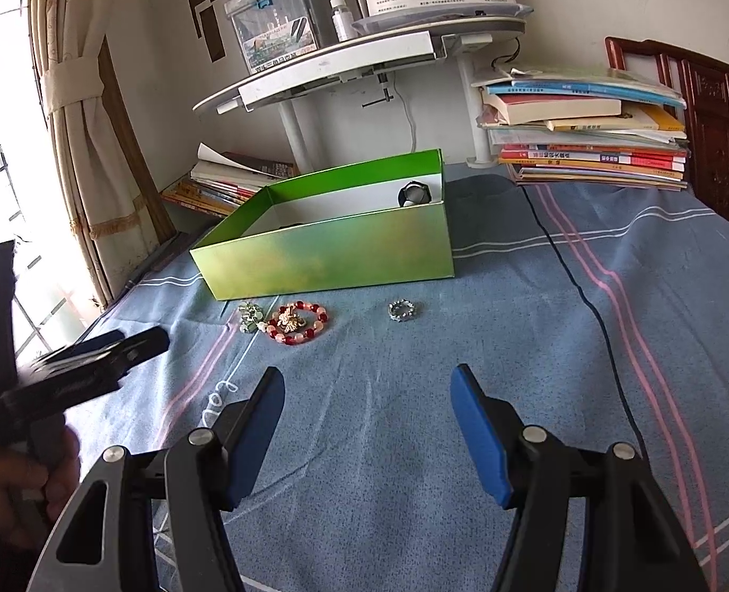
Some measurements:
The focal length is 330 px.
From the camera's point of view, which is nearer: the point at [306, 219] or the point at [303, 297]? The point at [303, 297]
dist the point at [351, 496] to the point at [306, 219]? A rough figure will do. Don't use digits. Forty centimetres
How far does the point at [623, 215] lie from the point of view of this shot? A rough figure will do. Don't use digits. Twenty-eight centimetres
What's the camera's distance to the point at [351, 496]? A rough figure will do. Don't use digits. Fifteen centimetres
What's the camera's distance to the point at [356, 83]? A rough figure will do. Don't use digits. Fifty-five centimetres
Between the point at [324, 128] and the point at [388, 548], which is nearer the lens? The point at [388, 548]
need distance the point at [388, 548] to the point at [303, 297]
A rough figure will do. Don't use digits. Twenty-five centimetres
